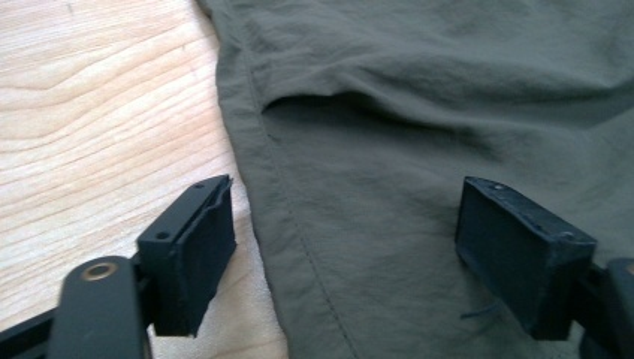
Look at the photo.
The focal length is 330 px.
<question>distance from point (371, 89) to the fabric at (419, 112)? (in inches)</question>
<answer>approximately 0.7 inches</answer>
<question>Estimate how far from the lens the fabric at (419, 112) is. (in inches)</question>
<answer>approximately 4.1 inches</answer>
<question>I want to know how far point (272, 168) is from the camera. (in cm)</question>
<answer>approximately 11.4 centimeters</answer>
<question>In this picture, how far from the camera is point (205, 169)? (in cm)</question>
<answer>approximately 11.7 centimeters</answer>
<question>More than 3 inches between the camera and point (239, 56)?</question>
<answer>yes</answer>
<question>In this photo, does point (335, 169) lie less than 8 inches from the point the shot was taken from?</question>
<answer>yes</answer>
